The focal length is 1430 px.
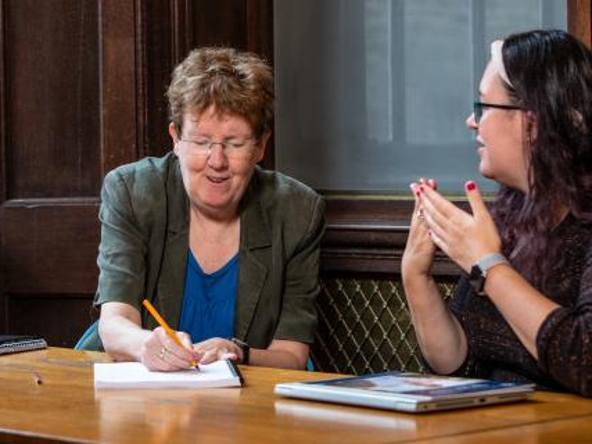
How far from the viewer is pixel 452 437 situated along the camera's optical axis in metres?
2.07

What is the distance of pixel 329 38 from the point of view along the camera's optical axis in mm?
4552

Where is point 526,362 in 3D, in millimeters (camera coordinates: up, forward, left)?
(-258, 2631, -422)

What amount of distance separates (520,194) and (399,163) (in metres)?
1.51

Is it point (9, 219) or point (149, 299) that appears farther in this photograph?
point (9, 219)

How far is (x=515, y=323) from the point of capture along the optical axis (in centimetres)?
253

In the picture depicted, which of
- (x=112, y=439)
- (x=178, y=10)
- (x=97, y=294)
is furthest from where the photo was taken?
(x=178, y=10)

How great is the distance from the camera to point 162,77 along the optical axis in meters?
4.29

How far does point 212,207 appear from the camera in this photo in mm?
3551

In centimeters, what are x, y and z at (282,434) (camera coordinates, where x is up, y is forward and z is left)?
(-31, 211, 2)

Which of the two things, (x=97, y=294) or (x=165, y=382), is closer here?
(x=165, y=382)

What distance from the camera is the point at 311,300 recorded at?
362cm

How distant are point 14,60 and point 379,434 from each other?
269cm

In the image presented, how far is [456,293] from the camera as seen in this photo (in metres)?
2.99

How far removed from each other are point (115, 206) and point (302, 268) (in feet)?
1.63

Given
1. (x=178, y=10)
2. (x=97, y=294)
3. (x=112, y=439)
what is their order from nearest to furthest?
(x=112, y=439) < (x=97, y=294) < (x=178, y=10)

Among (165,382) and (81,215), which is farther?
(81,215)

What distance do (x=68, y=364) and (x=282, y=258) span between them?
784 mm

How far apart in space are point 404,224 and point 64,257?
1059mm

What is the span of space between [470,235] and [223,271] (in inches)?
42.0

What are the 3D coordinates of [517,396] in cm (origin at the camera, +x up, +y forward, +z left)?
(-29, 236, -36)

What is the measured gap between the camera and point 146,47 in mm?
4258

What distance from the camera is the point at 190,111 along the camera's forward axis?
345 centimetres
